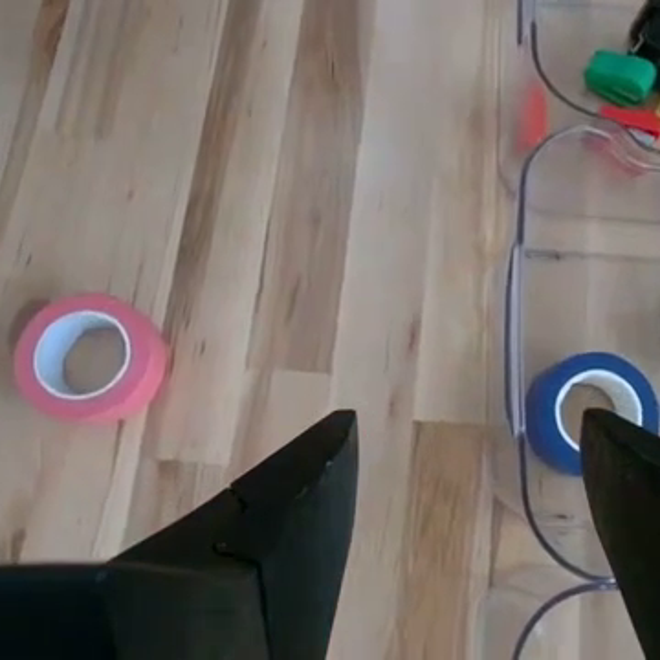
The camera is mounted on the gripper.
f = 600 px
Prompt: To move the pink tape roll farther from the frame's centre, would a right or left pan of the camera help?
Response: right

Prompt: Taking min over x of the image's centre point and the pink tape roll, which would be picked, the object or the centre?
Response: the object

